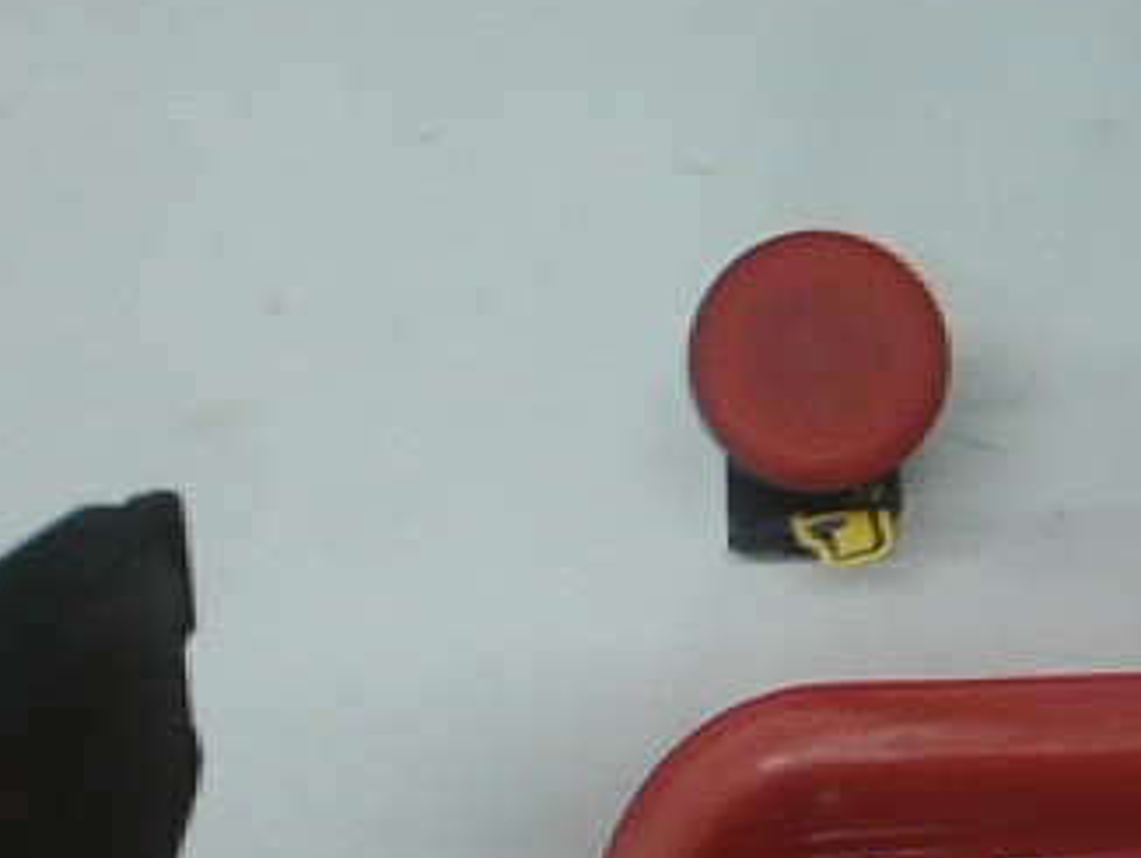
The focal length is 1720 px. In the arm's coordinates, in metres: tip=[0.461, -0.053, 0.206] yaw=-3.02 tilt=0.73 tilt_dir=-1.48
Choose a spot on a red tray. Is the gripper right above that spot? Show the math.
Red tray: pixel (691, 852)
Where the gripper would land: (686, 809)
Offset right in the image ≈ 0.001 m
Offset up in the image ≈ -0.006 m
Image right, in the arm's axes = (cos(yaw), sin(yaw)) = (cos(-3.02), sin(-3.02)) = (-0.993, -0.121)
Image up, in the arm's axes = (-sin(yaw), cos(yaw)) = (0.121, -0.993)
Move = offset right × image right + offset up × image up = 0.001 × (-0.993, -0.121) + (-0.006) × (0.121, -0.993) = (-0.002, 0.006) m
New position = tip + move = (0.461, -0.053) + (-0.002, 0.006) = (0.459, -0.047) m
Distance to move = √((-0.002)² + 0.006²) = 0.006 m
Lined up (within 0.02 m)? 0.006 < 0.02, so yes
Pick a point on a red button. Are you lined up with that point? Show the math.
Red button: pixel (824, 358)
Where the gripper would land: (686, 809)
Offset right in the image ≈ 0.015 m
Offset up in the image ≈ 0.057 m
Image right, in the arm's axes = (cos(yaw), sin(yaw)) = (cos(-3.02), sin(-3.02)) = (-0.993, -0.121)
Image up, in the arm's axes = (-sin(yaw), cos(yaw)) = (0.121, -0.993)
Move = offset right × image right + offset up × image up = 0.015 × (-0.993, -0.121) + 0.057 × (0.121, -0.993) = (-0.008, -0.058) m
New position = tip + move = (0.461, -0.053) + (-0.008, -0.058) = (0.453, -0.111) m
Distance to move = √((-0.008)² + (-0.058)²) = 0.059 m
Lined up (within 0.02 m)? 0.059 ≥ 0.02, so no
